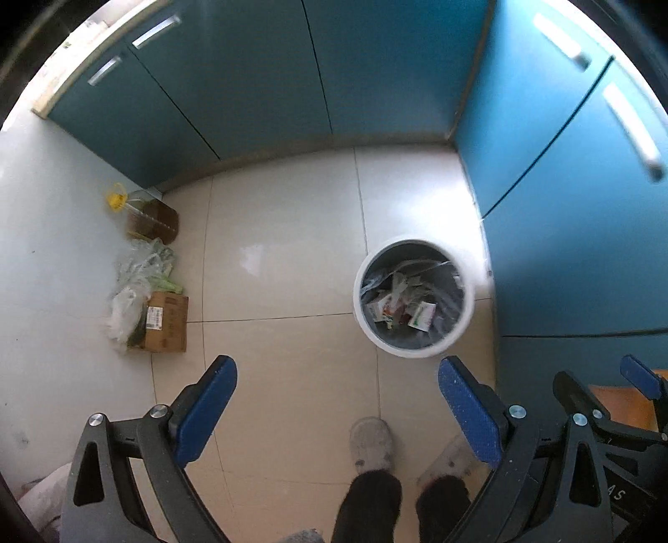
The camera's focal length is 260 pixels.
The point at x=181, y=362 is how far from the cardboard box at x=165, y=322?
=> The distance is about 184 mm.
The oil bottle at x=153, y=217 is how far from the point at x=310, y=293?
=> The distance is about 632 mm.
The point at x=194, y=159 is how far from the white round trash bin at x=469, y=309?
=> The distance is about 977 mm.
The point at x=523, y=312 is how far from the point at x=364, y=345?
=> The distance is about 445 mm.
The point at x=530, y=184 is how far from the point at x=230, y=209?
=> The distance is about 903 mm.
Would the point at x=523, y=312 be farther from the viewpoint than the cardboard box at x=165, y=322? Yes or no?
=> no
